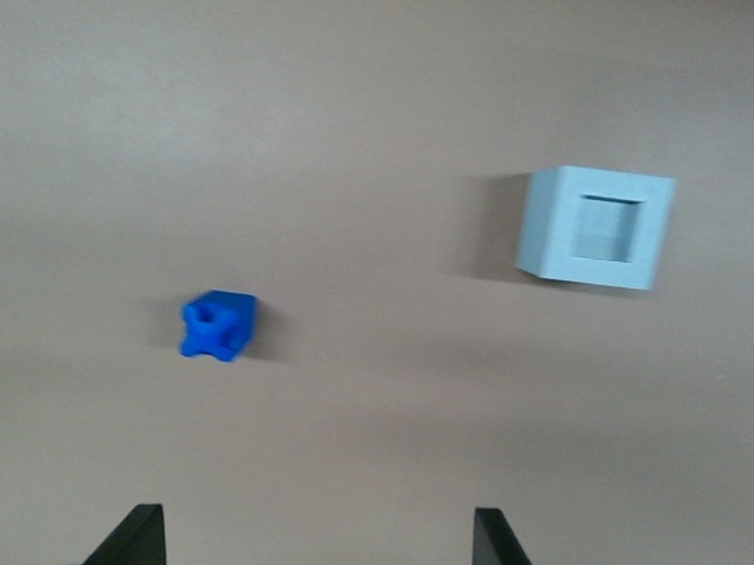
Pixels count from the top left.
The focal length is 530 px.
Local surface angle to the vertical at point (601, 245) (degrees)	86
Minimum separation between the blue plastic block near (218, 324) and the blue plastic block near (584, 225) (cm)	24.7
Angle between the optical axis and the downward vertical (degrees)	8
